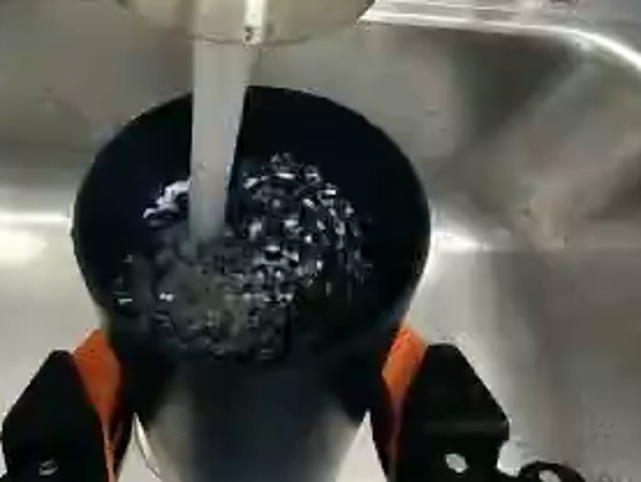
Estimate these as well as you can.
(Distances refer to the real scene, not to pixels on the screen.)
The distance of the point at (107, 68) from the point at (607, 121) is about 31.6 centimetres.
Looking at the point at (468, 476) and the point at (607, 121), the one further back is the point at (607, 121).
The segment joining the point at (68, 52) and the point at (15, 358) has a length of 23.0 centimetres.
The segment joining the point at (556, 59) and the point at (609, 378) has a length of 21.2 centimetres.
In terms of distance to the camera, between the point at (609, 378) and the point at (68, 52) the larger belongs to the point at (609, 378).
